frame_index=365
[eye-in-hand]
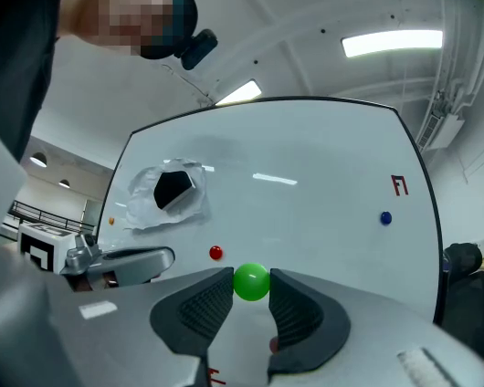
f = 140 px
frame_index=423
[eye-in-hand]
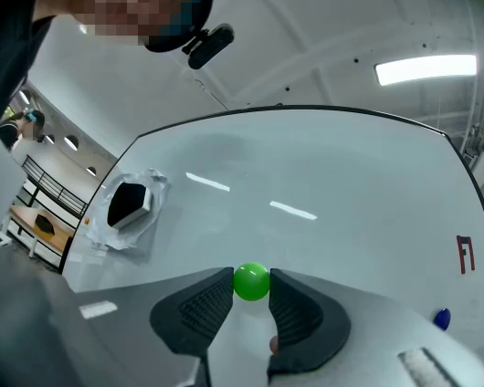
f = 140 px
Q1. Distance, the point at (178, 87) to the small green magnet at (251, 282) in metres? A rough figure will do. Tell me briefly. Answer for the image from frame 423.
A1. I'd say 2.94 m.

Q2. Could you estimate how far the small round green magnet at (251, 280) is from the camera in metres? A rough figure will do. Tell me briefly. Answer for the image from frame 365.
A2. Depth: 0.10 m.

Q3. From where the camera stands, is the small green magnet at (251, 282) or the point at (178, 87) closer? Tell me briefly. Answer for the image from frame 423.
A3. The small green magnet at (251, 282), by the look of it.

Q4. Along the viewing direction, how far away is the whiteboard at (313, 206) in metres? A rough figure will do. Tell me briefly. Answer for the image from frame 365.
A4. The whiteboard at (313, 206) sits about 0.27 m away.

